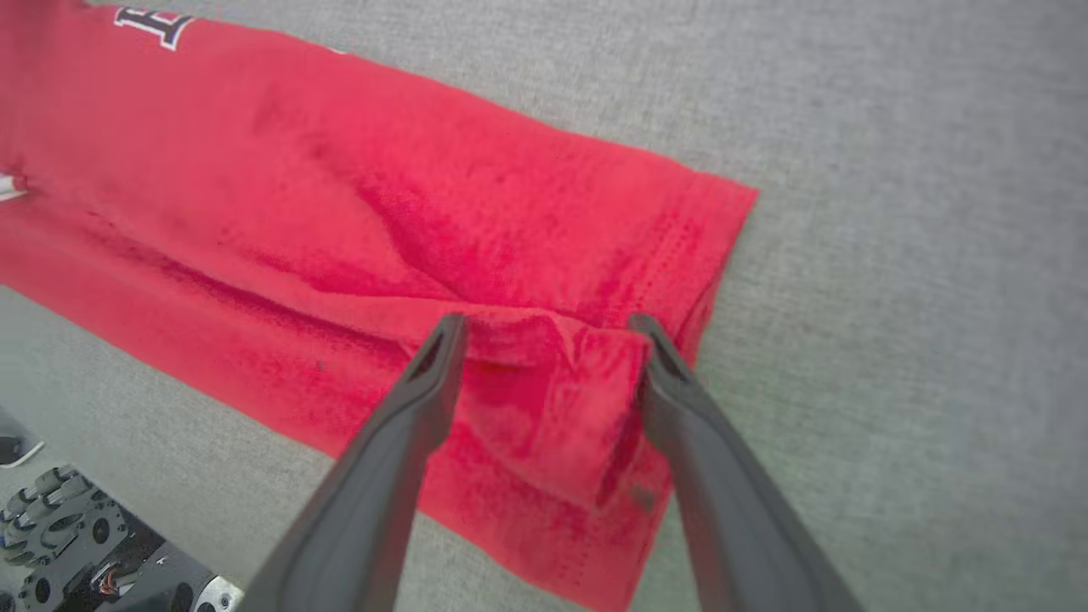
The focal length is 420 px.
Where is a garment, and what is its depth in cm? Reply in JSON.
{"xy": [425, 186], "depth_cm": 14.0}
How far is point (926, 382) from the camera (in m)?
0.110
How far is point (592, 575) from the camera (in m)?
0.120
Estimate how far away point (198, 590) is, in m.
0.384
